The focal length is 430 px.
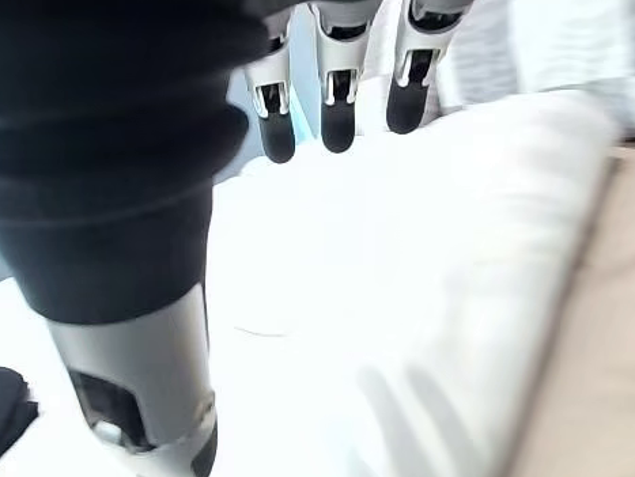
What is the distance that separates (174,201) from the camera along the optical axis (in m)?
0.060

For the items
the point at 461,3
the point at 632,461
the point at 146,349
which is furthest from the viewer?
the point at 632,461

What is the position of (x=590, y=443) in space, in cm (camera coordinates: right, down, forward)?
(10.8, 8.2, 17.7)

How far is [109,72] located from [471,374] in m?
0.207

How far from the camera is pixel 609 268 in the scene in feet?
0.895

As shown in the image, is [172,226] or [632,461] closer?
[172,226]

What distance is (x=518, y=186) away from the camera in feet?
1.112

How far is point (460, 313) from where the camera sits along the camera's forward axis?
0.244 metres

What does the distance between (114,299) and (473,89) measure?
598 mm

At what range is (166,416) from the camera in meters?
0.075

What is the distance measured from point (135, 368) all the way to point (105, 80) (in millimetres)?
45

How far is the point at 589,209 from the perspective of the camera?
0.328 m

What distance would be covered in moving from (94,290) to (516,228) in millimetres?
292

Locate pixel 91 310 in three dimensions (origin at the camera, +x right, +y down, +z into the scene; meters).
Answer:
(-0.034, 0.011, 0.062)

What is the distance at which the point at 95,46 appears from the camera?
0.046 meters

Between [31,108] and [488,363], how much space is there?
21.8 cm

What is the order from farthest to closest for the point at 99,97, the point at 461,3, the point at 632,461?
the point at 632,461 → the point at 461,3 → the point at 99,97

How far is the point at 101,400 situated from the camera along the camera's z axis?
0.234 feet

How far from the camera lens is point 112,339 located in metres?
0.065

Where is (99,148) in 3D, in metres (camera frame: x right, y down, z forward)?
(-0.027, -0.011, 0.052)

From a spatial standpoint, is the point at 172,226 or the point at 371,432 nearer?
the point at 172,226

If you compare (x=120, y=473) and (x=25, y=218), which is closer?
(x=25, y=218)

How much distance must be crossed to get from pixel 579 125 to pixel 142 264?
0.429 meters
